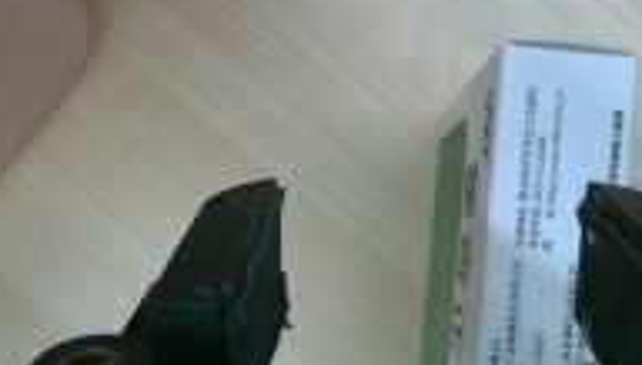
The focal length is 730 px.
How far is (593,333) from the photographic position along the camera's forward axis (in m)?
0.10

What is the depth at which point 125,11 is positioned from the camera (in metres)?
0.24

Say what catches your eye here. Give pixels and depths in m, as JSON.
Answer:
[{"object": "carton", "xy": [536, 175], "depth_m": 0.142}]

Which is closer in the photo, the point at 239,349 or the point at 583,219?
the point at 239,349

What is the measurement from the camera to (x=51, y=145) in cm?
24.3

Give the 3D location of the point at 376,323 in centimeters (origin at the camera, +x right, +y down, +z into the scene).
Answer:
(1.8, 4.6, 23.6)

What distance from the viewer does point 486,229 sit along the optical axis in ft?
0.47

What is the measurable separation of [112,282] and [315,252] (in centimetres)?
6.7

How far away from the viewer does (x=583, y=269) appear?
101 millimetres

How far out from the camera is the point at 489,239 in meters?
0.14

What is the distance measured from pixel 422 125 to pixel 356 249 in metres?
0.05

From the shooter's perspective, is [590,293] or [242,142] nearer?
[590,293]

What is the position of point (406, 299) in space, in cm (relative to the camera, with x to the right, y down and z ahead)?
(2.8, 3.8, 23.6)

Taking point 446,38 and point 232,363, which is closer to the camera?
point 232,363

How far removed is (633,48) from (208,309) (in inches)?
8.25

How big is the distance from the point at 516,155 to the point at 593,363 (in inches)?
1.71

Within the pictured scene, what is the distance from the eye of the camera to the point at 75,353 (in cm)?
7.2

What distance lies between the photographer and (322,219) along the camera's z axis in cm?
23.9
